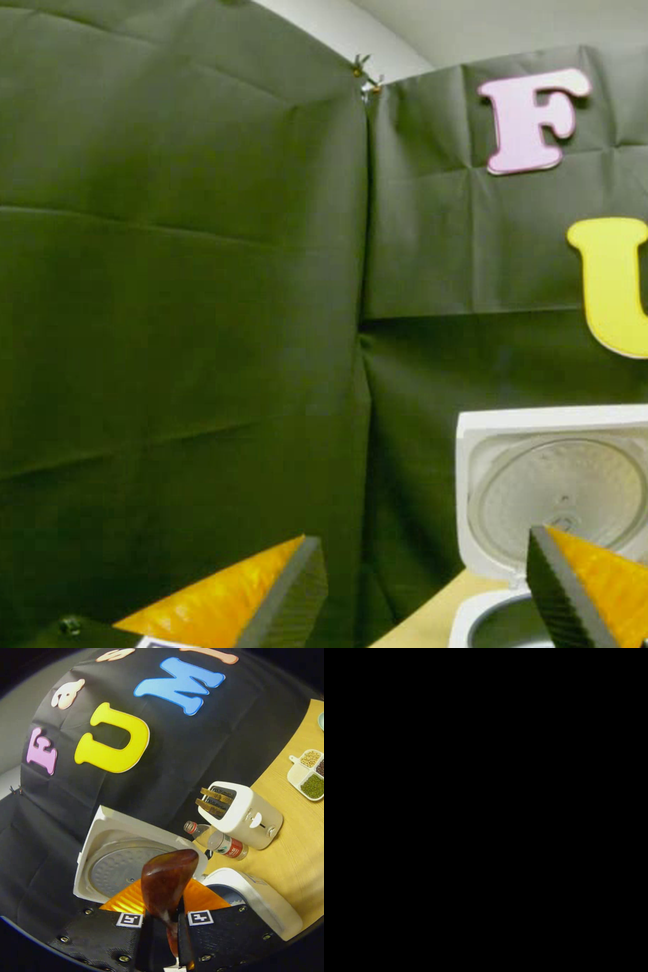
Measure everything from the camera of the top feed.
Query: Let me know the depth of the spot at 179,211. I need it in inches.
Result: 30.6
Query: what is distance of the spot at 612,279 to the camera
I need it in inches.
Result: 31.3
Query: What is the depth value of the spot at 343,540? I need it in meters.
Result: 1.027
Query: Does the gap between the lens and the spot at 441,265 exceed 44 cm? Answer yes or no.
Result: Yes.
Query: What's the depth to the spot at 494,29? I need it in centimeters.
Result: 214.6
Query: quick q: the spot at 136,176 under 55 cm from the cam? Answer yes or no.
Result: No.
